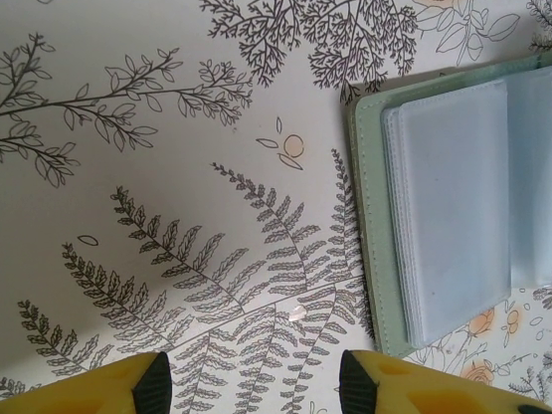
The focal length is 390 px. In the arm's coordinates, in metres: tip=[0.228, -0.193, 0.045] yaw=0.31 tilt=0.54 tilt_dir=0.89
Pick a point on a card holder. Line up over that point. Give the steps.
Card holder: at (454, 206)
Where the gripper would land: (207, 320)
Offset right in the picture ≈ 0.096 m
Offset up in the picture ≈ 0.031 m
Picture right, in the arm's axes = (cos(yaw), sin(yaw)) = (cos(0.31), sin(0.31)) = (0.952, 0.305)
Picture up, in the arm's axes = (-sin(yaw), cos(yaw)) = (-0.305, 0.952)
Move = offset right × picture right + offset up × picture up = 0.096 × (0.952, 0.305) + 0.031 × (-0.305, 0.952) = (0.082, 0.059) m
Goal = tip + move = (0.228, -0.193) + (0.082, 0.059) = (0.310, -0.134) m
Distance to move = √(0.082² + 0.059²) = 0.101 m
Already lined up (within 0.02 m)? 0.101 ≥ 0.02, so no
